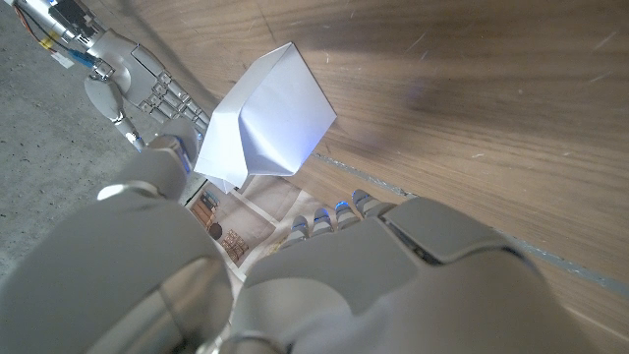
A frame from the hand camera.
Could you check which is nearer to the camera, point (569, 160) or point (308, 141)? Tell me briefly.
I'd say point (569, 160).
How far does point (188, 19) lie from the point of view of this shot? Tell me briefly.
About 10.8in from the camera.
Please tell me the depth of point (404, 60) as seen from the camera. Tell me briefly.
Approximately 5.3in.
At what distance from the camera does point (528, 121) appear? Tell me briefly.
That's 4.6in.
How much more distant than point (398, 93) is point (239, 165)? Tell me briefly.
Close to 1.4in.
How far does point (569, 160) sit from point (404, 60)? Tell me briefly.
Around 4.1in.
